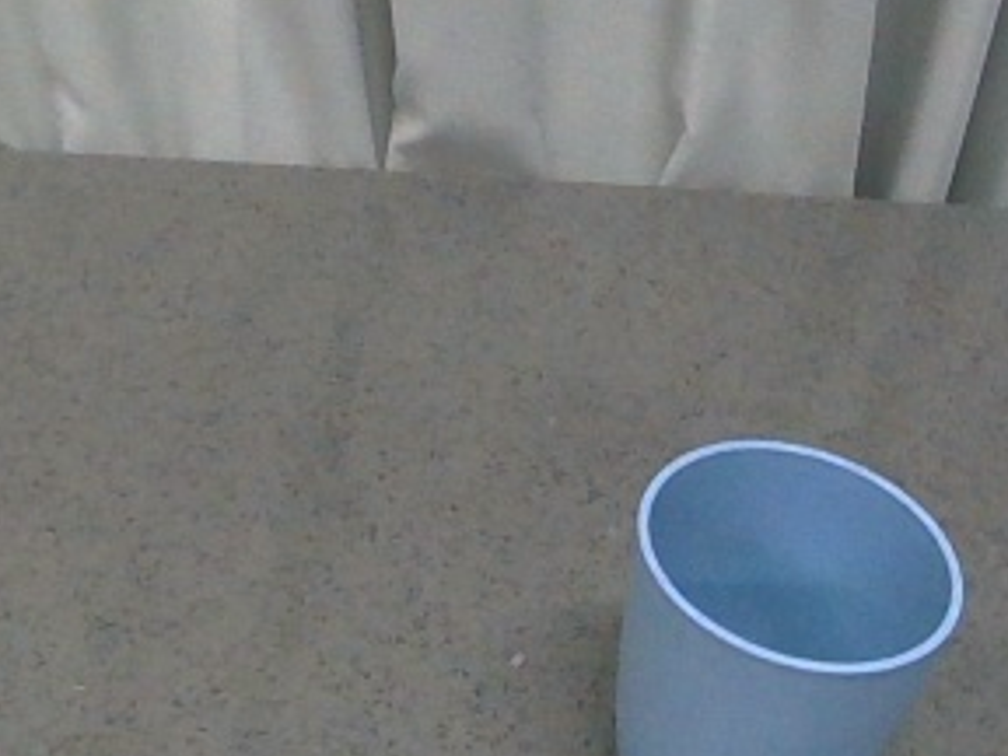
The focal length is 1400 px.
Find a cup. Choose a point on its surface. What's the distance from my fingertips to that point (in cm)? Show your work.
Where the fingertips would meet: at (504, 525), depth: about 10.2 cm
Cup: at (768, 691), depth: about 31.8 cm
Ahead = object depth - fingertip depth = 31.8 - 10.2 = 21.6 cm
Right of the fingertips: about 8.2 cm
Down from the fingertips: about 7.7 cm
Distance = sqrt(ahead^2 + right^2 + down^2) = sqrt(21.6^2 + 8.2^2 + 7.7^2) = 24.4 cm
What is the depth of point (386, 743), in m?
0.409
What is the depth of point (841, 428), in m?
0.555
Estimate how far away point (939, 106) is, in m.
0.675
